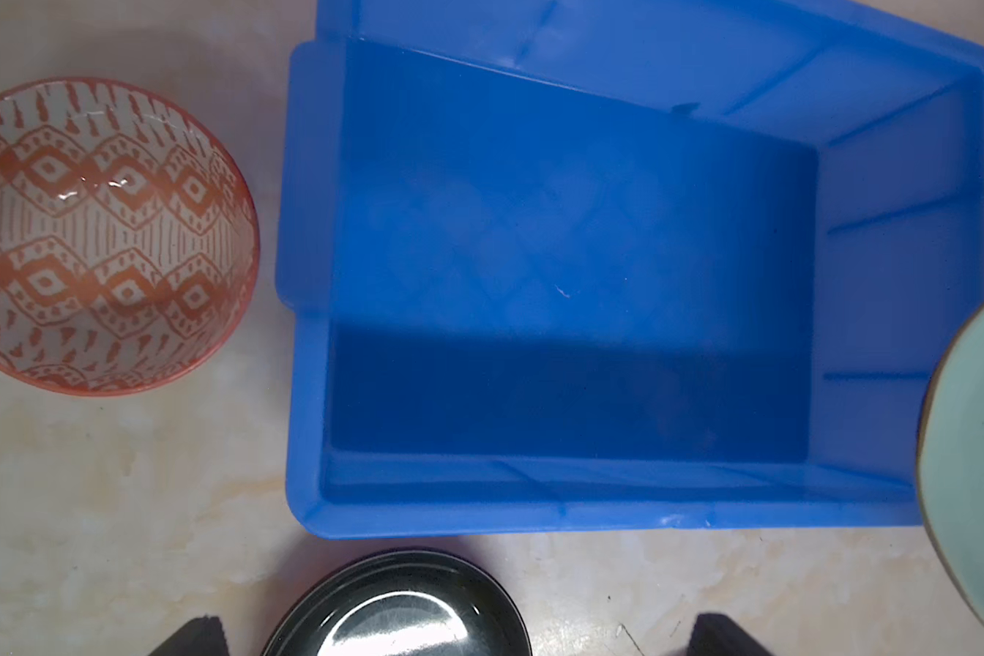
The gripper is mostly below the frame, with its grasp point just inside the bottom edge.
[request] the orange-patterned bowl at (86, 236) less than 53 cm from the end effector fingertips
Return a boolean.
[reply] True
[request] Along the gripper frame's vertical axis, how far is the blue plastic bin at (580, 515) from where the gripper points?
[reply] Down by 53 mm
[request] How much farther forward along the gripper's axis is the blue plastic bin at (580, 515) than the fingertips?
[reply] 94 mm
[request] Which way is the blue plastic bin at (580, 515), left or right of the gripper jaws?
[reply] Right
